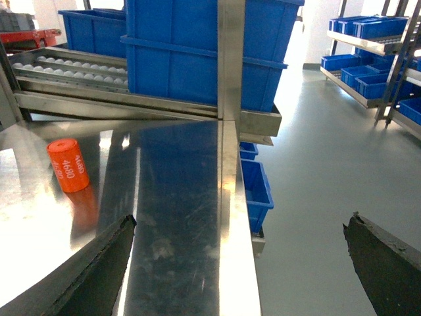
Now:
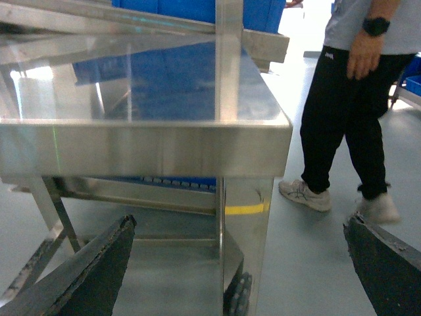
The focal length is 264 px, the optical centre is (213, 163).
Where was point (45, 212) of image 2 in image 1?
hidden
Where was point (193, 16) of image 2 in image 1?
[198, 98]
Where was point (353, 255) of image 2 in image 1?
on the gripper
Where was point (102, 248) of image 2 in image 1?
on the gripper
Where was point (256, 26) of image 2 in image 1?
[253, 105]
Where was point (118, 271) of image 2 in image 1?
on the gripper
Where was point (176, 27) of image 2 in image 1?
[184, 109]
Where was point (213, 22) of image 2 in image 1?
[215, 103]
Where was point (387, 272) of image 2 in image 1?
on the gripper
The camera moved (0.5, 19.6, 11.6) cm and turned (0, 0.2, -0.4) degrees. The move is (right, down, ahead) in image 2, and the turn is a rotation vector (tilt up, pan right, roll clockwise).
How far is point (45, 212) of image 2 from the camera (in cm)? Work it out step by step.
In image 1: hidden, so can't triangulate
Estimated depth ≈ 94.3 cm
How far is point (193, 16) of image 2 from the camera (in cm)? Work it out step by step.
In image 1: (198, 98)
Lens distortion: small
Without the rotation = (198, 98) rotated by (0, -0.2, 0.4) degrees = (198, 98)
Parallax in y = 98 − 16 = 82 px
Pixels from centre = 98 − 163 = -65 px
Depth = (focal length × move down − pixels from centre × move ahead) ÷ parallax = (264 × 19.6 − (-65) × 11.6) ÷ 82 = (5174.4 − (-754)) ÷ 82 = 5928.4 ÷ 82 = 72.3 cm
